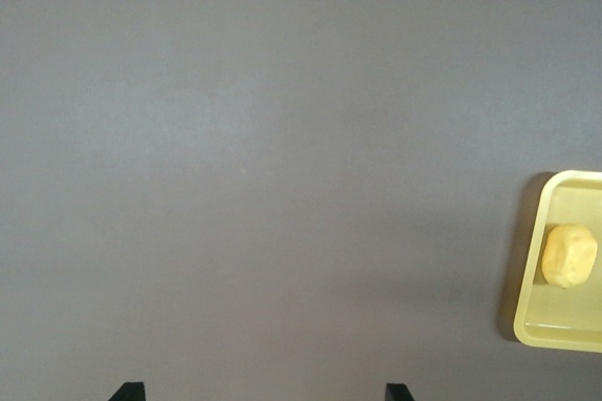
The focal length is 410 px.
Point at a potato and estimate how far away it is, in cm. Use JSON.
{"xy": [567, 256], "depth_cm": 55.2}
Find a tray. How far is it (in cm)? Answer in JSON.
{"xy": [572, 335], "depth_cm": 61.1}
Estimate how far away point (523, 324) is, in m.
0.600
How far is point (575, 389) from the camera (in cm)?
63.1
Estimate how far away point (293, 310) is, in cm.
63.2
